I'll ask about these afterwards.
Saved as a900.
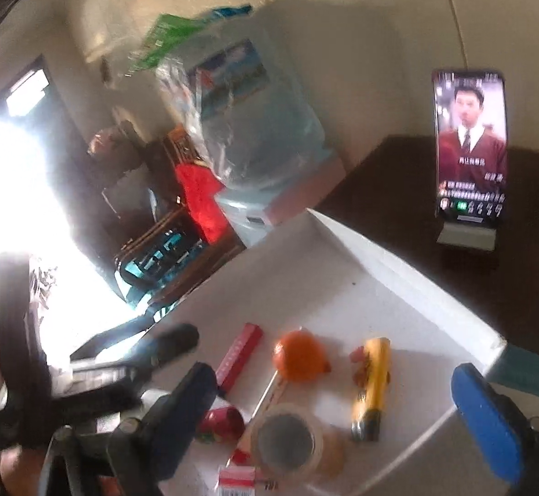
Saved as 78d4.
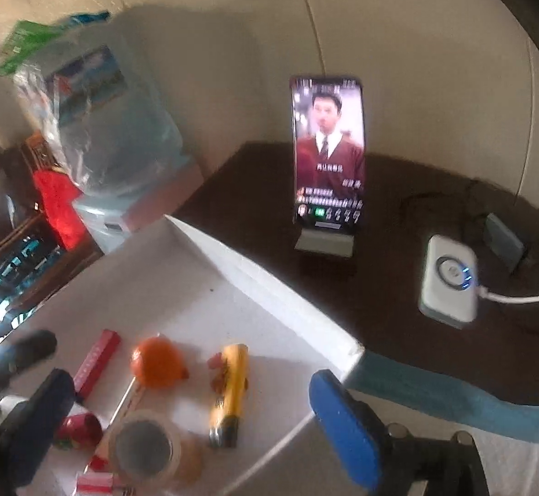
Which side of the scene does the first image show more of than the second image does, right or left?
left
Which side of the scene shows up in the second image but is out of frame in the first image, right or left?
right
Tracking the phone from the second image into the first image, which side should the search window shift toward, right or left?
right
